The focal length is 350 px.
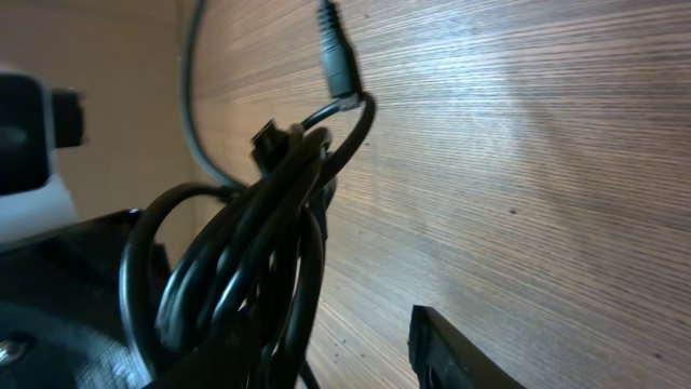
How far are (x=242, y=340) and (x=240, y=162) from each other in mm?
548

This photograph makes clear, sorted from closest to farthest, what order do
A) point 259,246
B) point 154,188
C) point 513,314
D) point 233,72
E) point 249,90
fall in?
point 259,246 → point 513,314 → point 249,90 → point 233,72 → point 154,188

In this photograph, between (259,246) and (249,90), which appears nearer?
(259,246)

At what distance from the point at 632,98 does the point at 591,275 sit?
0.318 ft

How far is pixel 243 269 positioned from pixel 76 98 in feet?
0.350

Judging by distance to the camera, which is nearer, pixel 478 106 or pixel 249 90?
pixel 478 106

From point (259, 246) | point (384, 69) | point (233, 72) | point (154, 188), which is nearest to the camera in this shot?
point (259, 246)

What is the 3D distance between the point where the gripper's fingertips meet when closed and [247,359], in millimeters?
26

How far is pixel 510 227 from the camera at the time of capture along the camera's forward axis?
232mm

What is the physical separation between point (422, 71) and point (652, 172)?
15.9 centimetres

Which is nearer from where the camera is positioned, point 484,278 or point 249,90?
point 484,278

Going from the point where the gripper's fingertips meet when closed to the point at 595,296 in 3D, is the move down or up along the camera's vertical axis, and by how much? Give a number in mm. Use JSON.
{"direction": "down", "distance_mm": 24}

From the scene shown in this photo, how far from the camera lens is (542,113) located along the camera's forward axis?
0.206 m

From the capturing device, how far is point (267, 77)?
0.476 m

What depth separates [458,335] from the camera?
75mm

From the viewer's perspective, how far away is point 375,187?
0.333 m

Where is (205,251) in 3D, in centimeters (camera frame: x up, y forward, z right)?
(-1.5, 9.0, -3.5)

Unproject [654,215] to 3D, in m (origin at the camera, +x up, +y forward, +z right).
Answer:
(-0.011, 0.172, 0.155)

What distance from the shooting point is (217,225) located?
3.69 inches

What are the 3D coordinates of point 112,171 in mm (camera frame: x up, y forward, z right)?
(49, 759, -501)

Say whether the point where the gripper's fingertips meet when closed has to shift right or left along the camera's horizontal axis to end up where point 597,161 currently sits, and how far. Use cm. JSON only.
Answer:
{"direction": "right", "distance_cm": 13.8}

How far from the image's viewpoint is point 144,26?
750 mm

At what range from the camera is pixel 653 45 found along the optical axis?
164mm

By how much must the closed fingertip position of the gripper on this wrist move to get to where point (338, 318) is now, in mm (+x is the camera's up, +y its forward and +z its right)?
(-112, 320, -4)

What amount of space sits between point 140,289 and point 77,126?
0.262 ft

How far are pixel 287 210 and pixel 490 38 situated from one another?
0.654 ft

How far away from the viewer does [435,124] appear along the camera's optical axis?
0.269m
